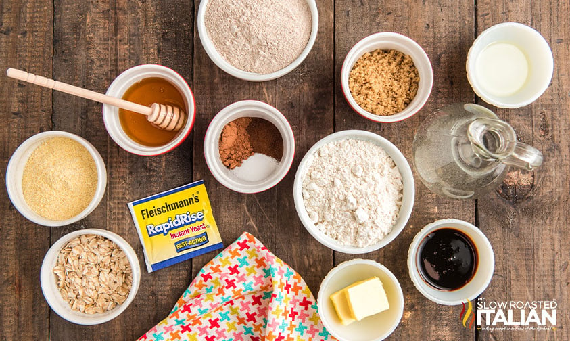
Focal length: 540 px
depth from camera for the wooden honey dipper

Depth: 49.7 centimetres.

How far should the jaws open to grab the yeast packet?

7.8 centimetres or so.

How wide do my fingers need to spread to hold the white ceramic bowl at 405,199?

Maybe 11.5 centimetres.

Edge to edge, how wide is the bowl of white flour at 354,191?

Looks like 11.5 centimetres.

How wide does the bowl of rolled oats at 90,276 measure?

The bowl of rolled oats at 90,276: about 9.9 centimetres.

